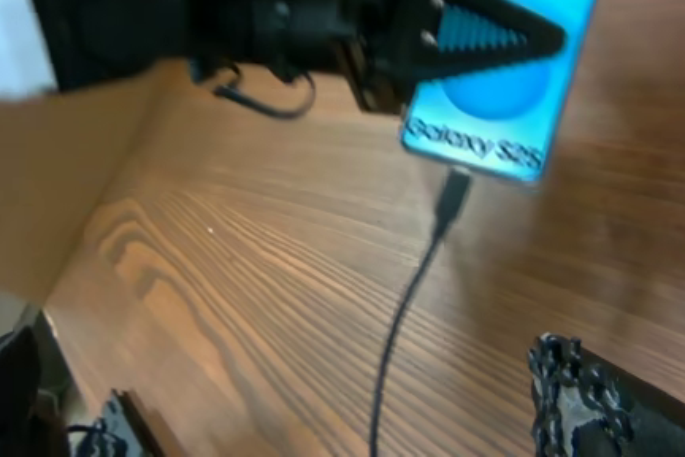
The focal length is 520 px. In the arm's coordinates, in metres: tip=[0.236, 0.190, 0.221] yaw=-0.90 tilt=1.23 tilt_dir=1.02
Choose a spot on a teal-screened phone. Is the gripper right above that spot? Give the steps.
Teal-screened phone: pixel (506, 116)
Where the gripper would land: below the image
Error right in the image ≈ 0.019 m
Error up in the image ≈ 0.140 m
Image right, in the arm's axes = (cos(yaw), sin(yaw)) = (cos(-0.90), sin(-0.90)) = (0.622, -0.783)
Image up, in the arm's axes = (-sin(yaw), cos(yaw)) = (0.783, 0.622)
Move = error right · image right + error up · image up = 0.019 · (0.622, -0.783) + 0.140 · (0.783, 0.622) = (0.121, 0.072) m
Target = tip + move = (0.236, 0.190) + (0.121, 0.072) = (0.357, 0.262) m
Distance to move = √(0.121² + 0.072²) = 0.141 m
Lined up (within 0.02 m)? 0.141 ≥ 0.02, so no
